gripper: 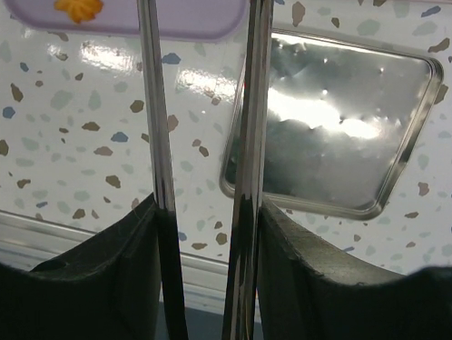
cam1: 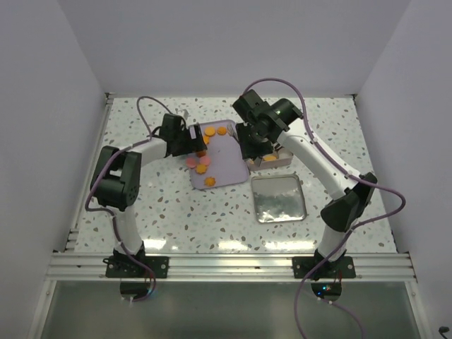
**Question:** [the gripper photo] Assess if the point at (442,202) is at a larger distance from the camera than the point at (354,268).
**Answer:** Yes

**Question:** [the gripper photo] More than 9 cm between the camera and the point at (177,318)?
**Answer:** Yes

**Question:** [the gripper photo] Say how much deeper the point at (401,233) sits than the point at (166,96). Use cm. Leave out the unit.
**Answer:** 7.9

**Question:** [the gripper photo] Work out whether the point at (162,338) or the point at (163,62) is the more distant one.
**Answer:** point at (162,338)

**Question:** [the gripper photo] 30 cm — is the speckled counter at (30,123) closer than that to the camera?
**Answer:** No

